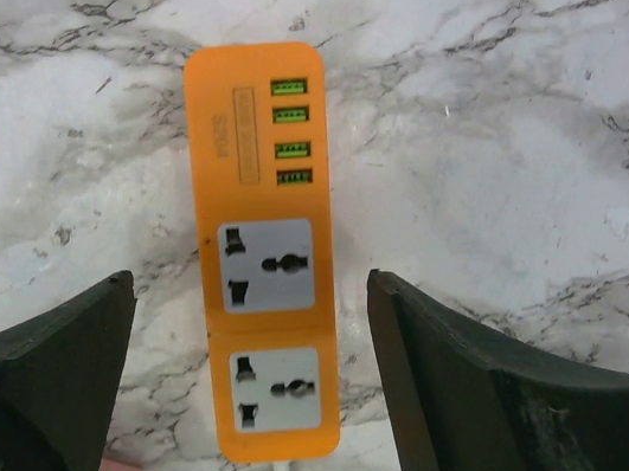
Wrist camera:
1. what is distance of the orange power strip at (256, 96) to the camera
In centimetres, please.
It's about 16 centimetres away.
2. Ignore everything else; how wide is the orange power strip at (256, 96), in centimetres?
5 centimetres wide.
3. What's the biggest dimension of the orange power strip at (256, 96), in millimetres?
That's around 157 millimetres.
